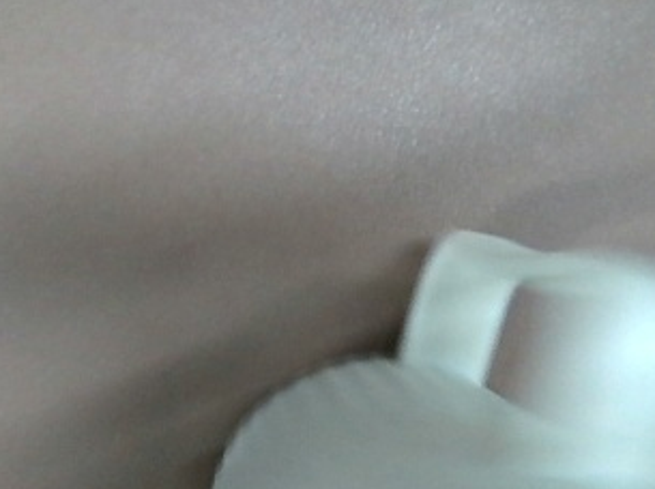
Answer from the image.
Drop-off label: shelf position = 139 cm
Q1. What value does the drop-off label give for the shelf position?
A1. 139 cm

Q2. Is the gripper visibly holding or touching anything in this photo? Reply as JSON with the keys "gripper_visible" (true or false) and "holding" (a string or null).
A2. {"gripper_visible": false, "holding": null}

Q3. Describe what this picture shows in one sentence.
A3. A blurry close-up shows part of a white object with a squarish loop at the lower right, against a plain grey-brown surface.

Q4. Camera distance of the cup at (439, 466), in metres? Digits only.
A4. 0.180

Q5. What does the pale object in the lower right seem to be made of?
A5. Smooth ceramic or plastic

